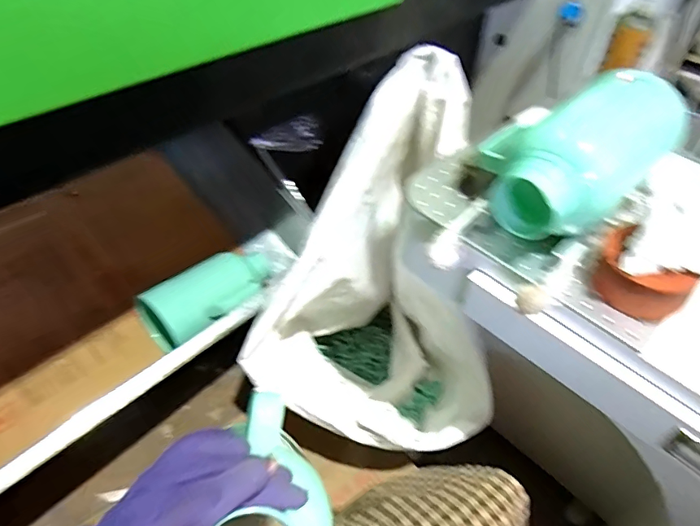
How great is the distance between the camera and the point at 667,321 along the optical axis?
0.459 meters

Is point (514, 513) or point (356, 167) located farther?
point (356, 167)

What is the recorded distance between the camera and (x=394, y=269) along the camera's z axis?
966 mm

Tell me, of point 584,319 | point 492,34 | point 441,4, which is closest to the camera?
point 584,319

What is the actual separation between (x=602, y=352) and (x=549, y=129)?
245 mm

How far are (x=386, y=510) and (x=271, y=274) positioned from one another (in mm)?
587

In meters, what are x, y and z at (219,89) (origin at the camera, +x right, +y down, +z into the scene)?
(-0.154, -0.208, 0.578)

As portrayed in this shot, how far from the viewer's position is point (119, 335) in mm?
909

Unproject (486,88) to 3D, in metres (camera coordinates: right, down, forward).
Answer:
(0.419, -0.532, 1.419)

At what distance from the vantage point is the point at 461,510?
1.342 ft

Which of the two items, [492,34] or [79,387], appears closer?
[79,387]

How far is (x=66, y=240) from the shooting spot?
0.936 metres

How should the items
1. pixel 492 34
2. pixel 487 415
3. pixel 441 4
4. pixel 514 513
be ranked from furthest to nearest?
pixel 492 34 > pixel 441 4 > pixel 487 415 > pixel 514 513

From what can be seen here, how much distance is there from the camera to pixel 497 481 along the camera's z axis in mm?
431

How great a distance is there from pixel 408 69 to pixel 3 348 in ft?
2.949

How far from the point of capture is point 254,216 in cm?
117.6

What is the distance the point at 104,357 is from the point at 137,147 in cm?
47.9

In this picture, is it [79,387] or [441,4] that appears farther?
[441,4]

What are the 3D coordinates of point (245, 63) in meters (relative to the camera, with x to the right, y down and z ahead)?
(-0.127, -0.244, 0.591)

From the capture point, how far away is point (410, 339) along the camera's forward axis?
41.05 inches

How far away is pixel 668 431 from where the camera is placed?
43.3 cm

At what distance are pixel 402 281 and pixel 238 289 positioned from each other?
1.056ft

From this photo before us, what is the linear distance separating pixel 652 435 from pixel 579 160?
0.285 meters
